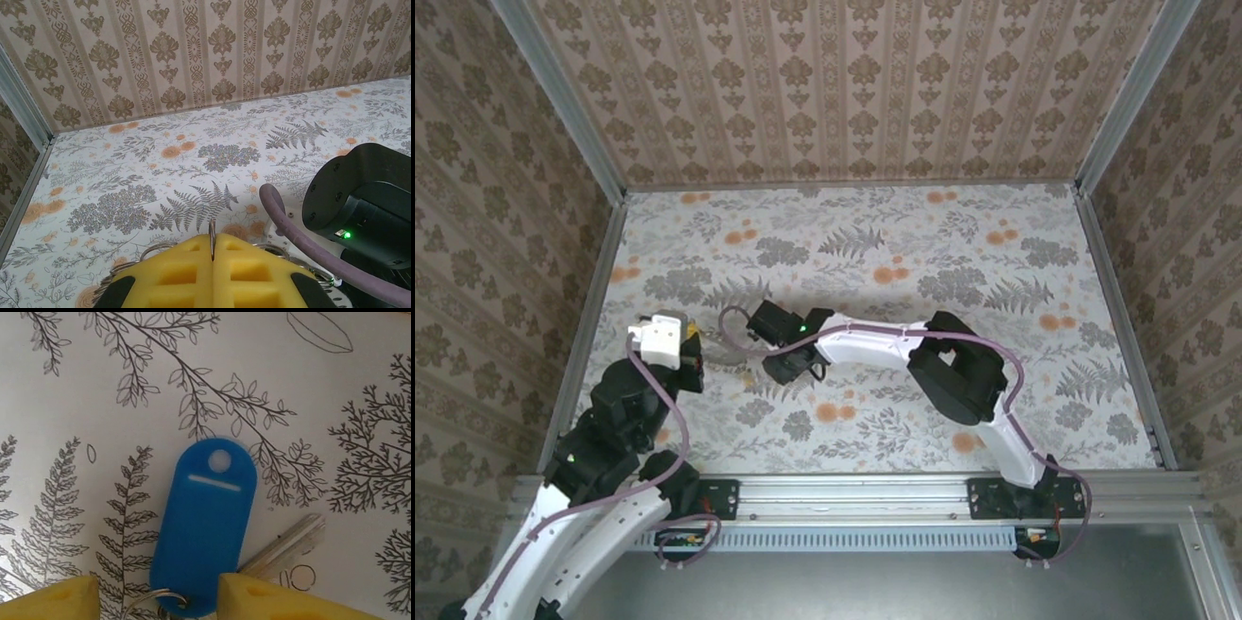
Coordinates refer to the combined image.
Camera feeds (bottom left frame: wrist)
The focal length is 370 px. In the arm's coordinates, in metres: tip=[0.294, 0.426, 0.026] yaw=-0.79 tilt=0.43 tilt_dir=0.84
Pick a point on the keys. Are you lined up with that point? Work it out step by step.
Keys: pixel (206, 508)
Spot straight below the gripper: (158, 583)
Gap right in the image ≈ 0.013 m
Gap up in the image ≈ 0.020 m
Image right, in the arm's axes = (cos(yaw), sin(yaw)) = (cos(-0.79), sin(-0.79)) = (0.704, -0.710)
Image up, in the arm's axes = (-sin(yaw), cos(yaw)) = (0.710, 0.704)
Move = gap right · image right + gap up · image up = 0.013 · (0.704, -0.710) + 0.020 · (0.710, 0.704) = (0.023, 0.005) m
Target = tip + move = (0.294, 0.426) + (0.023, 0.005) = (0.317, 0.431) m
Distance to move = √(0.023² + 0.005²) = 0.024 m
Lined up (within 0.02 m)? 0.024 ≥ 0.02, so no
